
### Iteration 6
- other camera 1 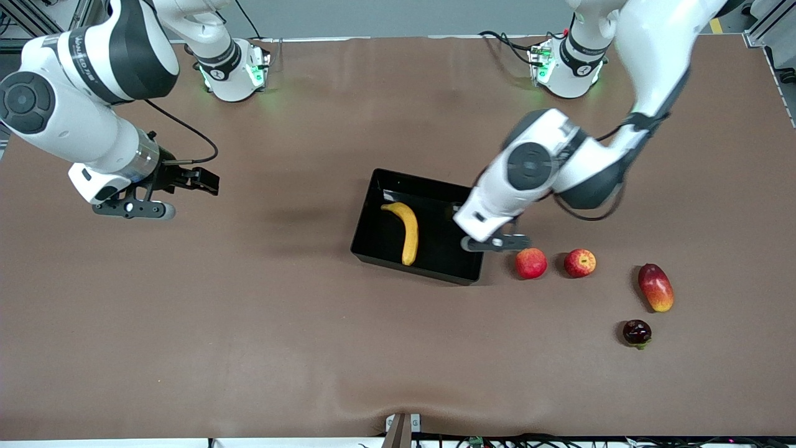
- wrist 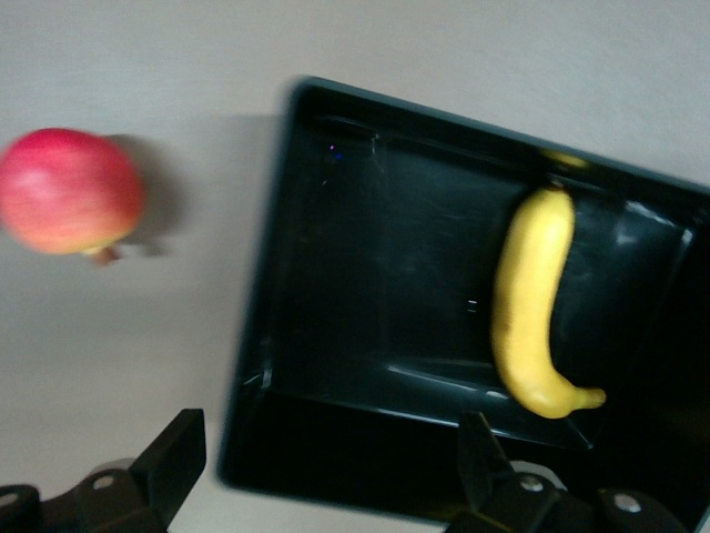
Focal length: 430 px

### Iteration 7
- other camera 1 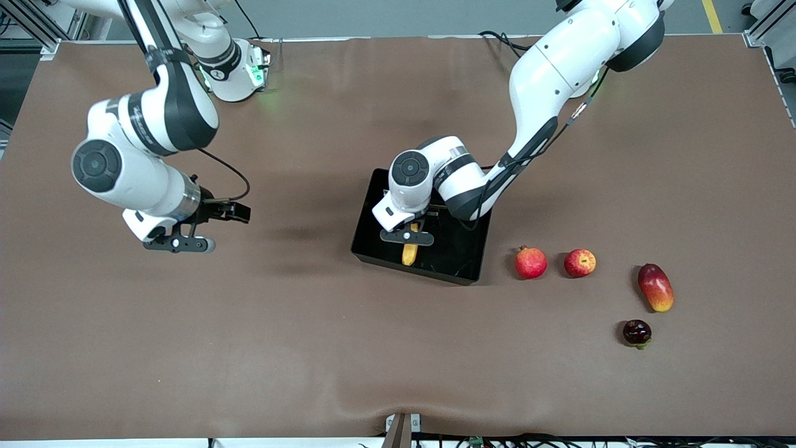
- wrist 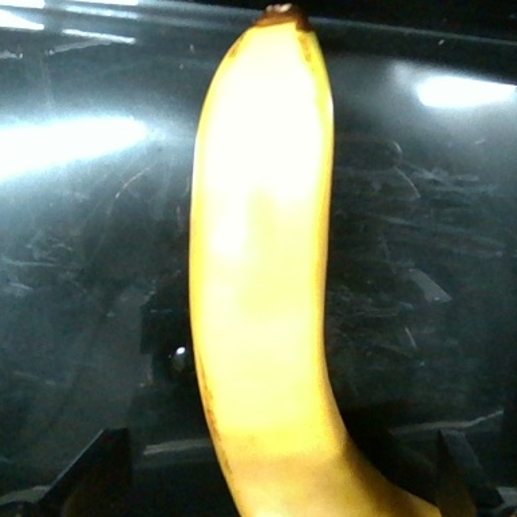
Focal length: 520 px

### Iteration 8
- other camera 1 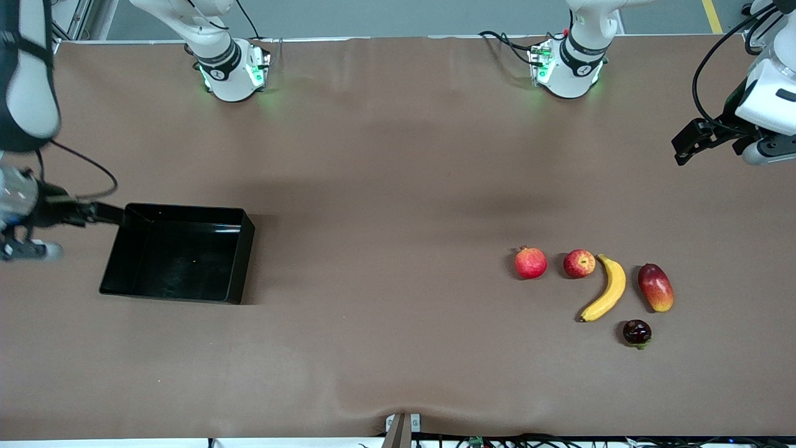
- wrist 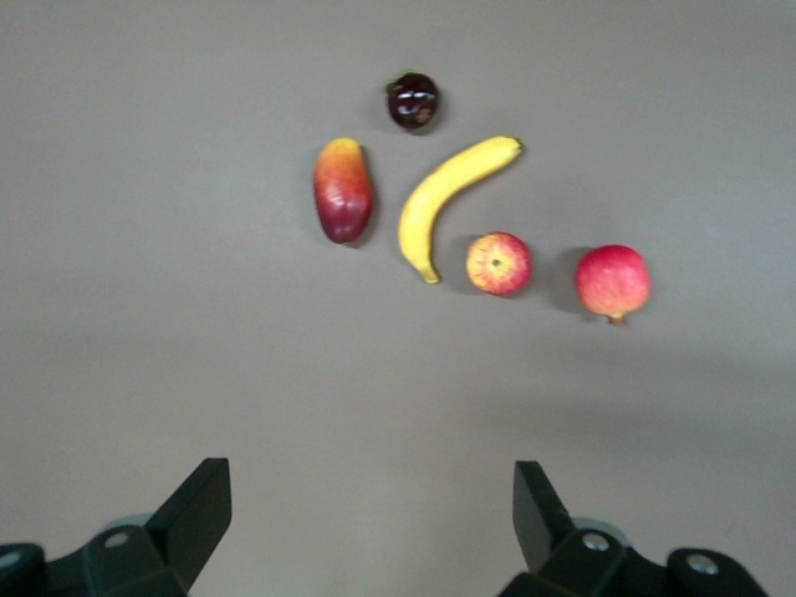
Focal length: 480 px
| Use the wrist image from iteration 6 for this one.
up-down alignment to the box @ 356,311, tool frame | 1.5 centimetres up |
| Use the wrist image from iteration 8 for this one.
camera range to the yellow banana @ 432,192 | 54.6 centimetres |
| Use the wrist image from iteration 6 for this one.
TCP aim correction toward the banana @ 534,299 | 13.3 centimetres to the right, 3.1 centimetres up |
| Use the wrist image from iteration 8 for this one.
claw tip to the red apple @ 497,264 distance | 38.5 centimetres |
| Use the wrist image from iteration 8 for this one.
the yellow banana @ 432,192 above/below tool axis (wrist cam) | 15.4 centimetres up |
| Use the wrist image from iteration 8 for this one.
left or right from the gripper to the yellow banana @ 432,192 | Right |
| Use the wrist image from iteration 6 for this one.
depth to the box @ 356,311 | 33.8 centimetres |
